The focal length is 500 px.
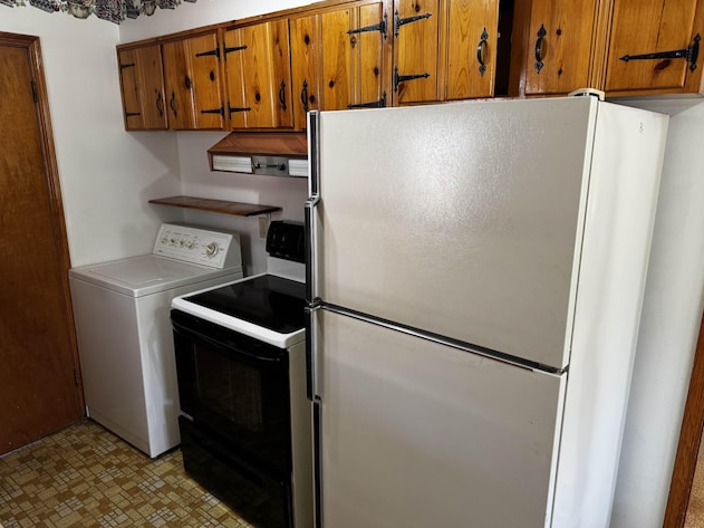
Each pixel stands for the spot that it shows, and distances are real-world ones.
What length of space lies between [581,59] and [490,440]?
105 cm

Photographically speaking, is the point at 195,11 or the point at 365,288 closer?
the point at 365,288

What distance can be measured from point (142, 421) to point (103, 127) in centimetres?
162

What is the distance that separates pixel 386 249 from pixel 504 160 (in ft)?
1.34

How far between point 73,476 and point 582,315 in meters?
2.55

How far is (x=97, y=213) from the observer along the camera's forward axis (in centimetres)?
282

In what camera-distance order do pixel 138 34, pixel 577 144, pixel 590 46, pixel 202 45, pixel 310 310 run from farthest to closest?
pixel 138 34, pixel 202 45, pixel 310 310, pixel 590 46, pixel 577 144

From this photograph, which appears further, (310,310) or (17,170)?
(17,170)

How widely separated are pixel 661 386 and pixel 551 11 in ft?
4.06

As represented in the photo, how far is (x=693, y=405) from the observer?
159cm

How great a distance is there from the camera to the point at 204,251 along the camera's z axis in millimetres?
2788

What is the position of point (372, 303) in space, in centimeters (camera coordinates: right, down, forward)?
(6, 12, 146)

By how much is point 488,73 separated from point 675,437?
1.34 metres

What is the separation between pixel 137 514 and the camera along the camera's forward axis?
7.40 feet

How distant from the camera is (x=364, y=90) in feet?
5.84

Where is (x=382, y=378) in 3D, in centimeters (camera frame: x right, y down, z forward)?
(9, 34, 149)

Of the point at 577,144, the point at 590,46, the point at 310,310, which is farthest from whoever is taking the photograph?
the point at 310,310

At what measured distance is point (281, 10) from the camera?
79.4 inches

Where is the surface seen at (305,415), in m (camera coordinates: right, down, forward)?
(-0.18, 0.59, 1.94)

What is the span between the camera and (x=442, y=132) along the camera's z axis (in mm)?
1215

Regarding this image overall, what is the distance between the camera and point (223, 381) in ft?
7.05

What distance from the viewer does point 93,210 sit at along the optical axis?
2801mm

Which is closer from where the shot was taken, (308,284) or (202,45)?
(308,284)
